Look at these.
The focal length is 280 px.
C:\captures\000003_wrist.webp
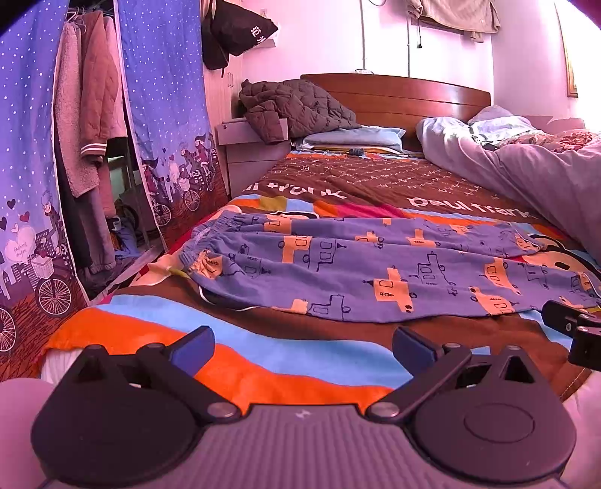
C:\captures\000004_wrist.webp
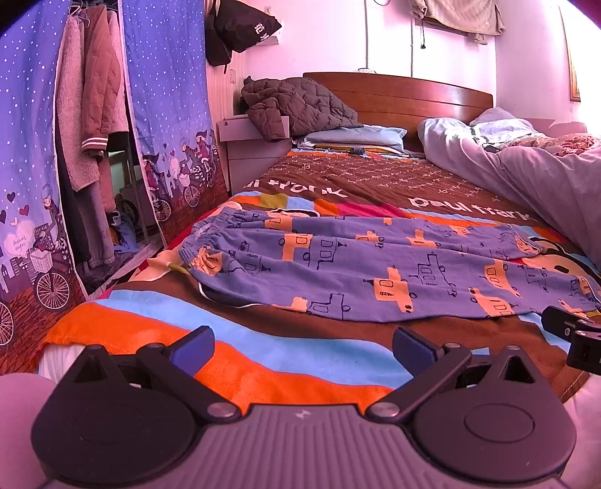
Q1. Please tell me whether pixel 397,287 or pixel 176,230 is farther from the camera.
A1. pixel 176,230

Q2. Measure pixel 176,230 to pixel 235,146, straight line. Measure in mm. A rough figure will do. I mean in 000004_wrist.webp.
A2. 807 millimeters

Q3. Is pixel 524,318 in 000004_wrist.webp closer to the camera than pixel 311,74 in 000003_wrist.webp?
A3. yes

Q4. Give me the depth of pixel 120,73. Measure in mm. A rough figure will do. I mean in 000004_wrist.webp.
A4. 545 millimeters

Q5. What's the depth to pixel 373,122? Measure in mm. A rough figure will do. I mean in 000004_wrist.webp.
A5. 1780 millimeters

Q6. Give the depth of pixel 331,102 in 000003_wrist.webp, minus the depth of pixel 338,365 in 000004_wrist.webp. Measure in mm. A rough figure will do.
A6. 1485 millimeters

